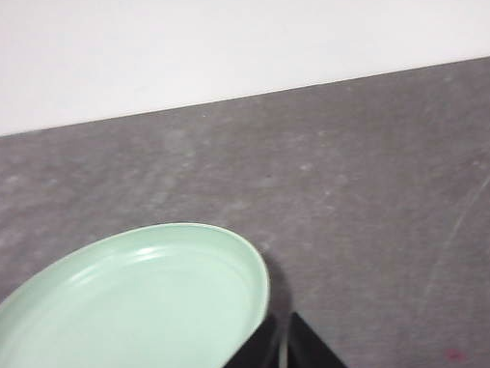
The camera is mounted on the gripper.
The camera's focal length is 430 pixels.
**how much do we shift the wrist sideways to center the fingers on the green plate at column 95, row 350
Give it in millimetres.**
Left 126 millimetres.

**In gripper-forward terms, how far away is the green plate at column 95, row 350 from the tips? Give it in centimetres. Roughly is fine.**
Approx. 14 centimetres.

